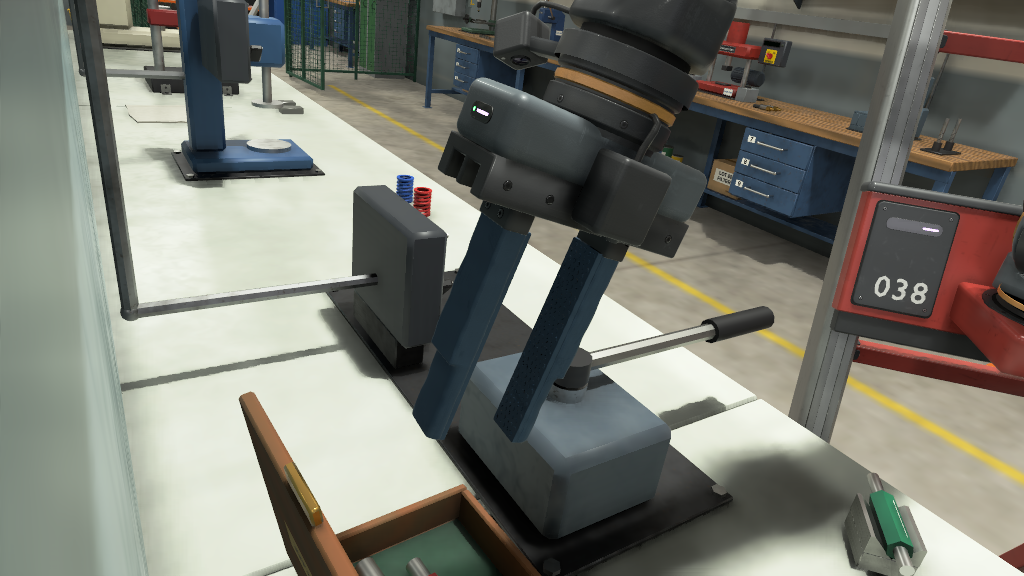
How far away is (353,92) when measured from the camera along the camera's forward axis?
7.465 meters

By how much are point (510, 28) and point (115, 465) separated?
286mm

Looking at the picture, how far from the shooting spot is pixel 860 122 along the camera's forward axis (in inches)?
130.79

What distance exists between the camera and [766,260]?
392.9cm

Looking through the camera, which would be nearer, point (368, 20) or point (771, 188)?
point (771, 188)

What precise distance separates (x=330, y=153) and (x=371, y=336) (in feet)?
3.251

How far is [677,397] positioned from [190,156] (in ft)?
3.844

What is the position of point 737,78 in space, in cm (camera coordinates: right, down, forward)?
(149.7, -139.1, 423.1)

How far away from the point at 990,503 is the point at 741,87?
2.687m

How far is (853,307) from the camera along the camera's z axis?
0.864 m

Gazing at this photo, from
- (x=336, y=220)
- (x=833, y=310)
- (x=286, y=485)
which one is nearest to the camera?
(x=286, y=485)

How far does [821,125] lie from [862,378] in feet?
4.698

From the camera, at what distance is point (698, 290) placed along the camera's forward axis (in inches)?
132.72

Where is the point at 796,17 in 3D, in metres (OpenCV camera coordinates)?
(1.793, -1.705, 4.016)

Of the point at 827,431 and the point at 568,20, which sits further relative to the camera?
the point at 568,20

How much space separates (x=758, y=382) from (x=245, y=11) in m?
2.238

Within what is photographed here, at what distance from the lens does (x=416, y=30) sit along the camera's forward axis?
8.490 m

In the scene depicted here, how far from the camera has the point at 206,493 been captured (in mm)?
588

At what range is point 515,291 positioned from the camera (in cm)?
106.3

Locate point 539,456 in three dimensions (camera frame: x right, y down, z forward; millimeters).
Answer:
(24, 147, 557)

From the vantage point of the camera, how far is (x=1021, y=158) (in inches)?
125.71

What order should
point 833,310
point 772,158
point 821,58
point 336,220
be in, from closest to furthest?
point 833,310
point 336,220
point 772,158
point 821,58

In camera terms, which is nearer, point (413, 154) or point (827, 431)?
point (827, 431)
